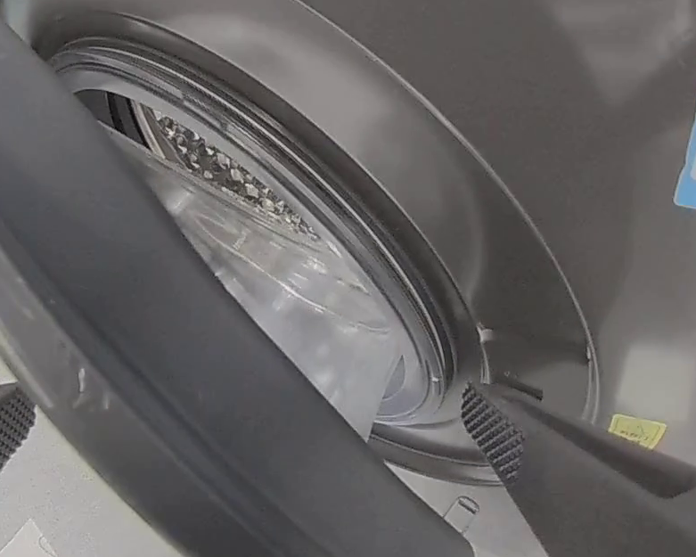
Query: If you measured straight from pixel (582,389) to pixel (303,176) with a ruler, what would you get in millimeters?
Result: The distance is about 119 millimeters.
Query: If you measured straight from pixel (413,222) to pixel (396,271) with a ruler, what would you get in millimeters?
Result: The distance is about 28 millimeters.
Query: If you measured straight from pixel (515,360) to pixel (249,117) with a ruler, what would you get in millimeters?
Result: The distance is about 130 millimeters.
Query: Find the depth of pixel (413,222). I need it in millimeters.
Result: Around 145 millimeters.
